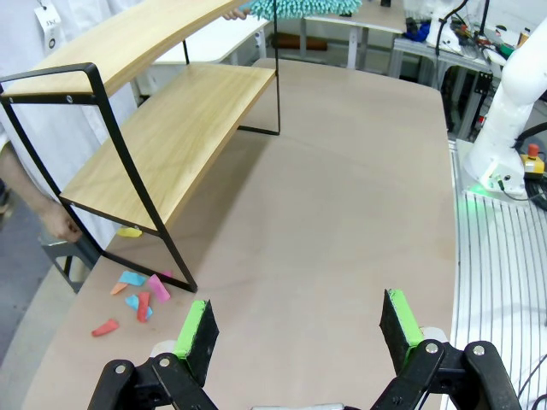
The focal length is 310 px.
Comparing how far the surface at (231, 108) and the surface at (320, 54) are from the camera, the farther is the surface at (320, 54).
Checking the surface at (225, 307) against the surface at (311, 198), the one with less depth is the surface at (225, 307).
The depth at the shelf at (171, 128) is 45.2 centimeters.
Measured from the camera, the surface at (362, 149) is 64.5 centimeters away.
From the lens, the surface at (349, 166) is about 61.2 centimeters away.
Seen from the camera, the surface at (236, 90) lies at a depth of 51.2 centimeters.
The real-world distance between the surface at (320, 54) and the shelf at (171, 128) is approximately 313.2 centimeters.
